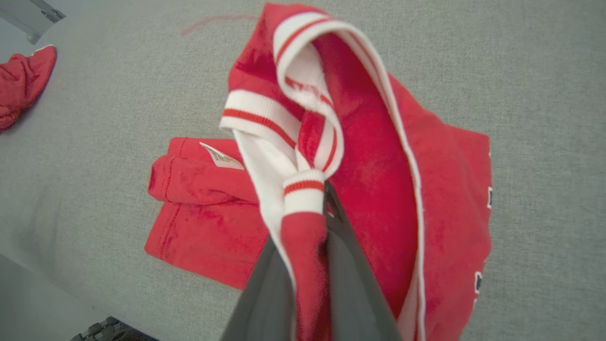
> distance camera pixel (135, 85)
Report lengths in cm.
29.8 cm
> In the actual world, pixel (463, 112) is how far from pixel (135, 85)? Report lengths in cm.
37.0 cm
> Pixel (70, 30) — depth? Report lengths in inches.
16.7 in
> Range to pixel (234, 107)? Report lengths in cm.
9.0 cm
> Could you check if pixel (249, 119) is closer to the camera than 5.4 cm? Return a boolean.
false
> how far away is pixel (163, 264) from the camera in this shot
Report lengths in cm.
22.9 cm
